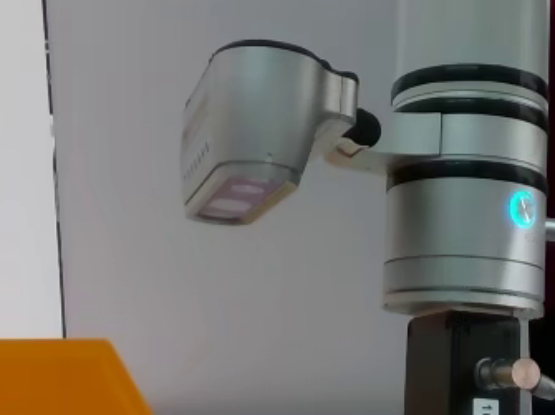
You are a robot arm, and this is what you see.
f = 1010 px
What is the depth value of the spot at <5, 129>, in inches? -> 32.0
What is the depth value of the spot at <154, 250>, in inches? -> 34.2
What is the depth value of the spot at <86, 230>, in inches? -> 34.7
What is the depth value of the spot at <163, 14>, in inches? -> 33.7
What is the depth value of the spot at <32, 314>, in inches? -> 33.2
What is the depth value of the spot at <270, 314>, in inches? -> 33.5
